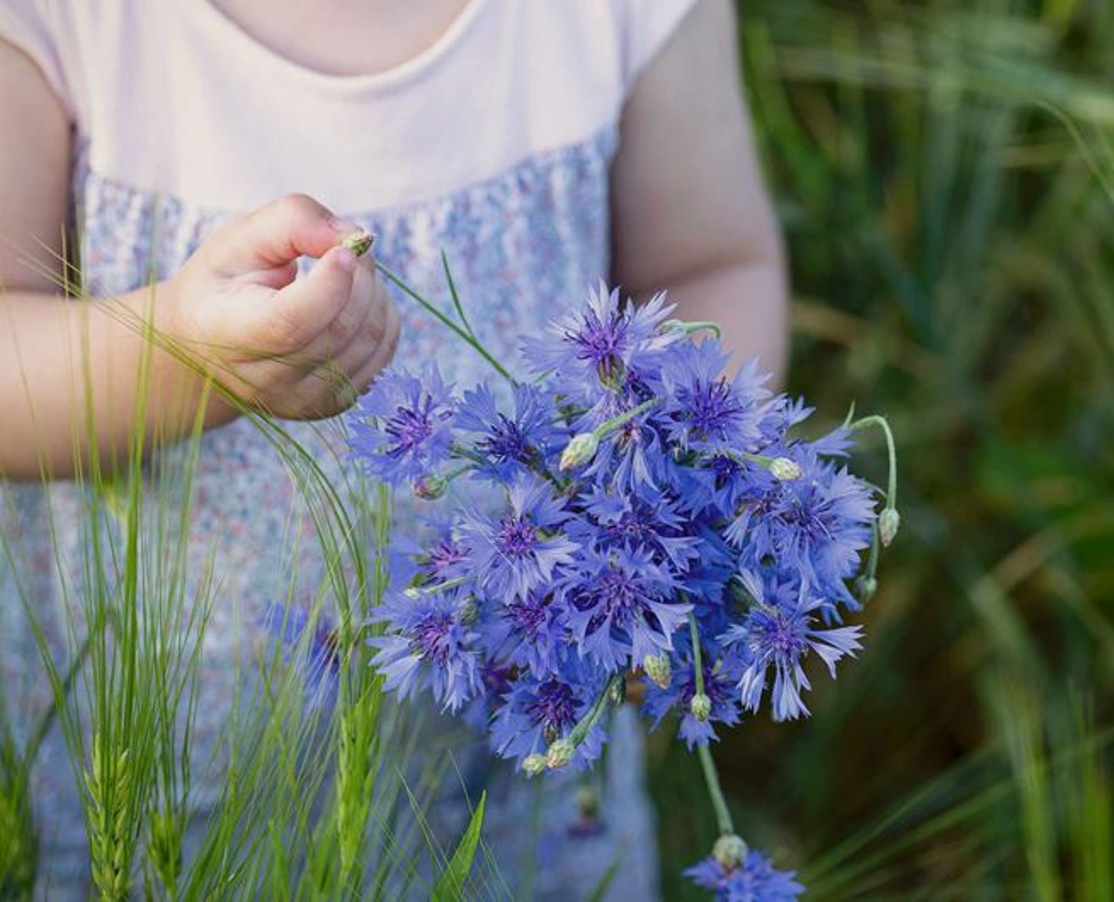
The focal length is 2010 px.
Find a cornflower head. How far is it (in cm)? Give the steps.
Location: (807, 525)
Edges: (744, 497), (864, 548)
Span in the image = √((864 − 744)² + (548 − 497)²) = 130 px
Physical span ≈ 4.0 cm
Depth = focal length × physical span / span in the image = 2010 × 4.0 / 130 = 61.8 cm
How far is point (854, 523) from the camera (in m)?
0.635
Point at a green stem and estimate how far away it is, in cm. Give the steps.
Location: (448, 322)
Edges: (376, 262), (517, 383)
Span in the image = √((517 − 376)² + (383 − 262)²) = 186 px
Physical span ≈ 6.0 cm
Depth = focal length × physical span / span in the image = 2010 × 6.0 / 186 = 64.8 cm
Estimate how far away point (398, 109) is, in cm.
86.5
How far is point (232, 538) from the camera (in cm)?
89.4
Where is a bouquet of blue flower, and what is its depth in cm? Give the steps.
Location: (621, 543)
Edges: (356, 411), (846, 656)
Span in the image = √((846 − 356)² + (656 − 411)²) = 548 px
Physical span ≈ 16.6 cm
Depth = focal length × physical span / span in the image = 2010 × 16.6 / 548 = 60.9 cm
